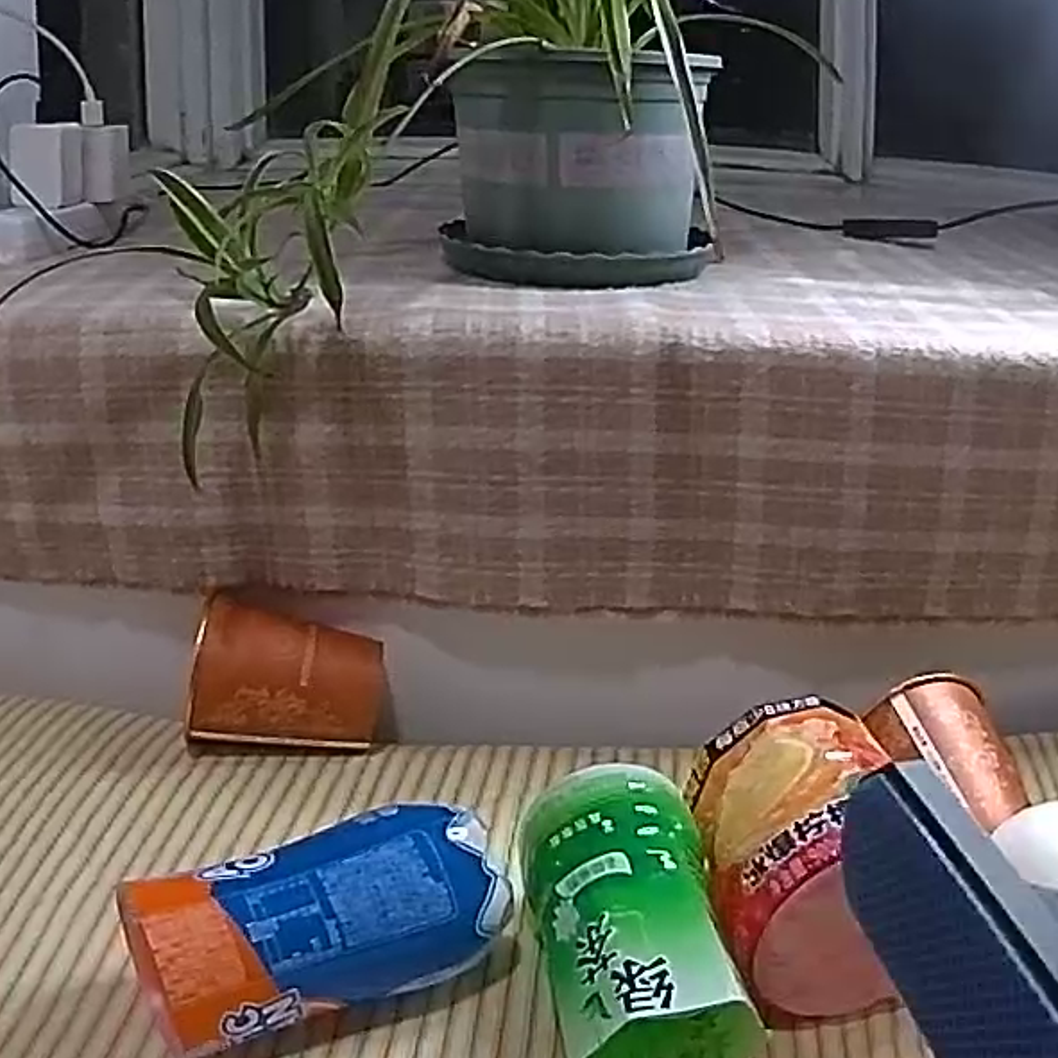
Q1. A robot reported the green bottle at (656, 1010) as the less distant object compared with the orange cup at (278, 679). Was that report accurate?
A. no
B. yes
A1. B

Q2. After rotating the image 180 degrees, would the green bottle at (656, 1010) be shown lower than the orange cup?
A. yes
B. no
A2. B

Q3. If a photographer sorted just the orange cup and the green bottle at (656, 1010) into near and far layers, would the green bottle at (656, 1010) go in the foreground or the background?
A. the foreground
B. the background
A3. A

Q4. Splitting the picture with one vertical line so the orange cup and the green bottle at (656, 1010) land on different sides, which side gets the orange cup: left or right?
A. left
B. right
A4. A

Q5. Suppose the camera faces due south. Is the green bottle at (656, 1010) on the west or east side of the orange cup?
A. east
B. west
A5. B

